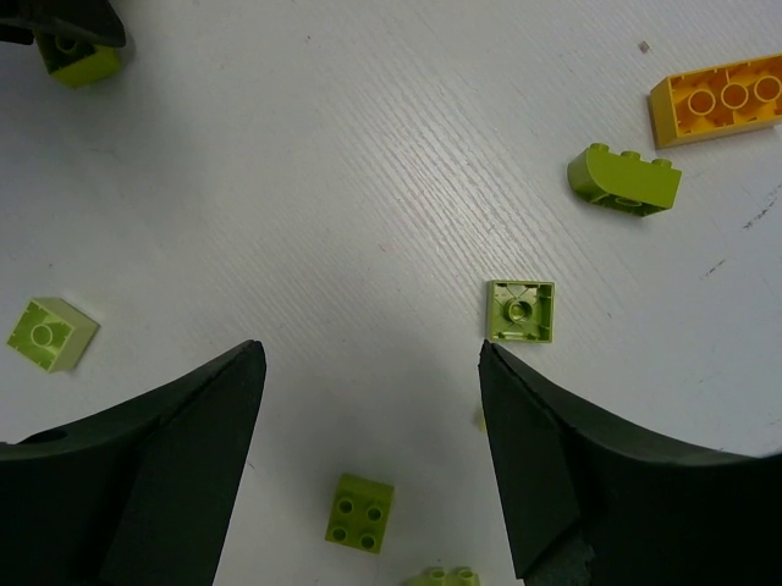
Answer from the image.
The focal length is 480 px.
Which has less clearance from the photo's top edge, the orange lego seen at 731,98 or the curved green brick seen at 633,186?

the orange lego

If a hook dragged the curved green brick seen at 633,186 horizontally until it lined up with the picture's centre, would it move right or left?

left

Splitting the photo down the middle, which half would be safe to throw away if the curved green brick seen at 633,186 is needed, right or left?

left

